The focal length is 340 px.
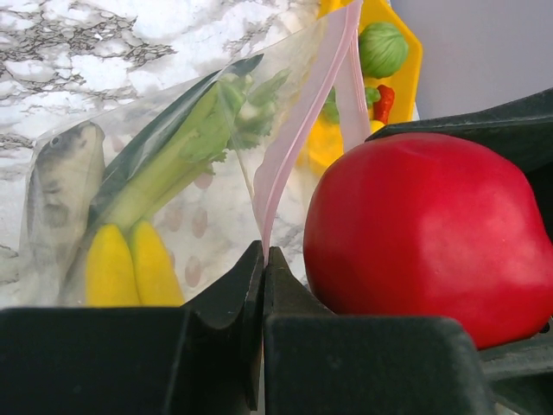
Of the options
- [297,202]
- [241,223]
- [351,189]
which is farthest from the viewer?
[297,202]

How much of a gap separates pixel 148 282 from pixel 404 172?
223 mm

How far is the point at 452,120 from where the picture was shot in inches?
5.09

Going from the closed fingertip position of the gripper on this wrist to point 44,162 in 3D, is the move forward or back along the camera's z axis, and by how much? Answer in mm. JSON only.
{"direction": "forward", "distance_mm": 195}

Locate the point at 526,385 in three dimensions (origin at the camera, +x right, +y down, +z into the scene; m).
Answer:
(0.090, 0.063, 0.121)

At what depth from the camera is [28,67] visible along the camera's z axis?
0.342 m

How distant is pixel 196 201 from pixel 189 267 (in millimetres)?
86

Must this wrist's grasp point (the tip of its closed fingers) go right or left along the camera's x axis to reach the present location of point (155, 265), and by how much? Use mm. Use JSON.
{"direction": "left", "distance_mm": 94}

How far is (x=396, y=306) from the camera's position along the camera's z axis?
97 mm

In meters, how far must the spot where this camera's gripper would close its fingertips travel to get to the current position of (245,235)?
0.338

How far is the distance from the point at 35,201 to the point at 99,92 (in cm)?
13.8

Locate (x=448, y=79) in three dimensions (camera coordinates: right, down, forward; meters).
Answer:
(0.378, -0.295, 0.745)

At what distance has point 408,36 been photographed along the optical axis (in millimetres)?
674

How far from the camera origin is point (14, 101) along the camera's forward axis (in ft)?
1.092

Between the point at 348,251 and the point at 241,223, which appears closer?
the point at 348,251

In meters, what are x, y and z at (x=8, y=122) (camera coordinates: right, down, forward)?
(-0.266, -0.088, 0.329)

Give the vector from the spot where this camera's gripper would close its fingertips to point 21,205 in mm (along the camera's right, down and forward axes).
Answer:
(-248, -25, 182)

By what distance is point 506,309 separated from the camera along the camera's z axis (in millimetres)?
94

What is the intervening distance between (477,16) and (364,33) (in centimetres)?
25.8

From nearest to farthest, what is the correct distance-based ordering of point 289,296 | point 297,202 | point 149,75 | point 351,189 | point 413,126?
point 289,296
point 351,189
point 413,126
point 149,75
point 297,202

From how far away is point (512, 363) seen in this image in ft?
0.294

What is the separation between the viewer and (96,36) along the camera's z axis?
0.382 metres

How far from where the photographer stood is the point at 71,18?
1.208 feet

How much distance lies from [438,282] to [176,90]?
1.377 feet

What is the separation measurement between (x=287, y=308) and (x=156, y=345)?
0.050 meters

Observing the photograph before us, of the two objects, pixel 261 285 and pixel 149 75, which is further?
pixel 149 75

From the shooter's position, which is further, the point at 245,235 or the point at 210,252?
the point at 245,235
